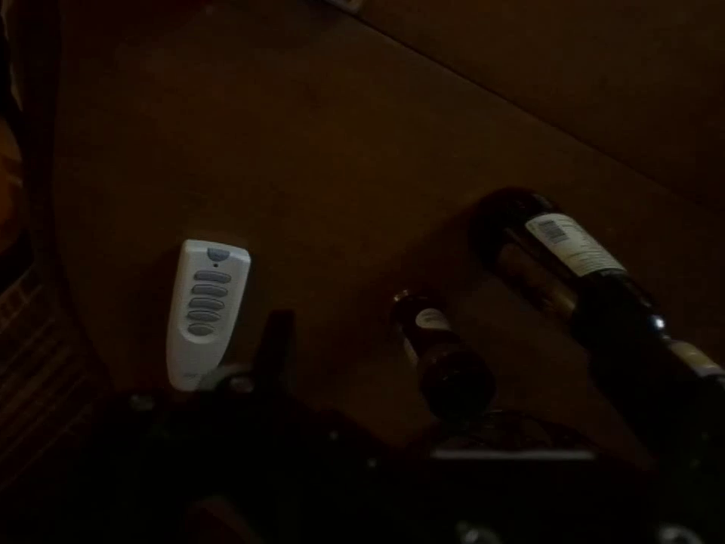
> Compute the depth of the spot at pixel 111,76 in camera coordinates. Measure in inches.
13.3
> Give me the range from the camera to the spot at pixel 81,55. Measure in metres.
0.328
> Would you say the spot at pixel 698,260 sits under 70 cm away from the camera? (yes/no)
yes
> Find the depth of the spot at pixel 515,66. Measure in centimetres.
40.5
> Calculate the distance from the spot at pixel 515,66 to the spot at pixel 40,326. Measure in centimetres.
67.4
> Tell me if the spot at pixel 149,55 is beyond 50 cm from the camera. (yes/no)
no
